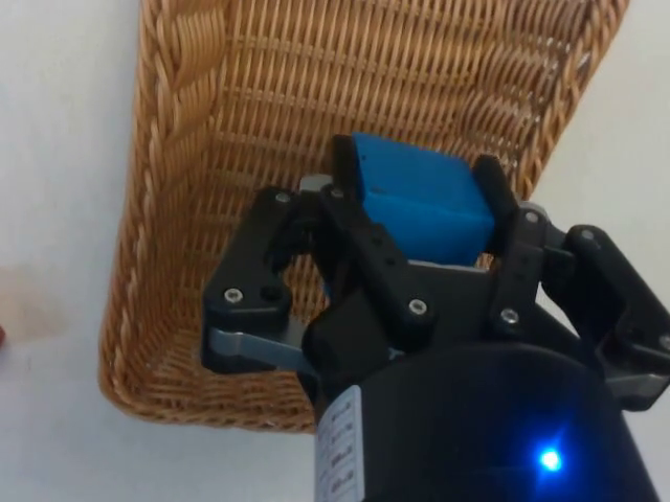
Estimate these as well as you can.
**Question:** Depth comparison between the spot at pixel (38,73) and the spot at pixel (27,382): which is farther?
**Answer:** The spot at pixel (27,382)

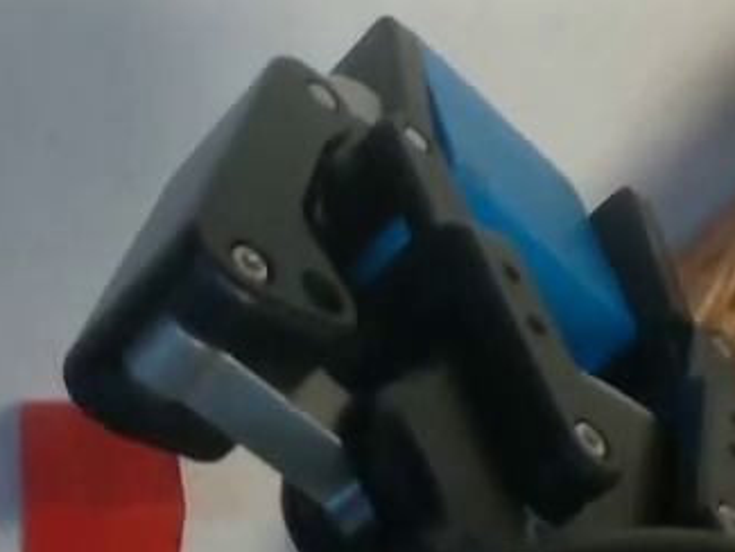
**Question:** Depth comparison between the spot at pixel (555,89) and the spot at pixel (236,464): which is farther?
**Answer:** The spot at pixel (236,464)

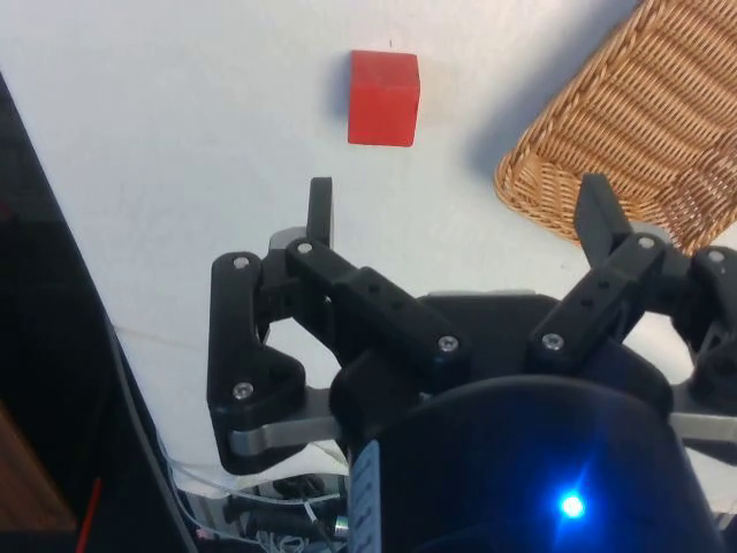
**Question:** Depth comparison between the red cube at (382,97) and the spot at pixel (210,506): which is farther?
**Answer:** The spot at pixel (210,506)

